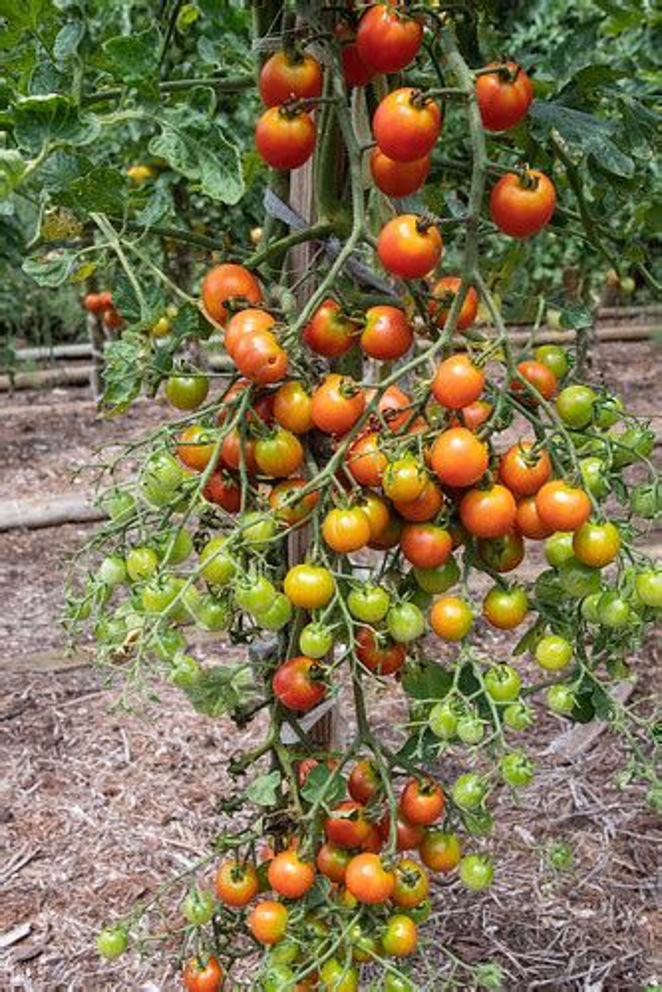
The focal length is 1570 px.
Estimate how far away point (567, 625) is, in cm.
76.8
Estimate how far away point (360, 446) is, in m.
0.706
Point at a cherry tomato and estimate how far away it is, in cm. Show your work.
Location: (503, 96)
Opposite edges: (496, 130), (511, 62)
Size in pixels = sqrt((511 - 496)^2 + (130 - 62)^2) = 70 px
Physical size ≈ 3.0 cm
Depth = focal length * physical size / size in pixels = 1570 * 3.0 / 70 = 67.3 cm
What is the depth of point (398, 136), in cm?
66.9
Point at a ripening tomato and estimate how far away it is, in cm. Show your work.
Location: (523, 203)
Opposite edges: (499, 227), (545, 175)
Size in pixels = sqrt((545 - 499)^2 + (227 - 175)^2) = 69 px
Physical size ≈ 3.1 cm
Depth = focal length * physical size / size in pixels = 1570 * 3.1 / 69 = 70.5 cm
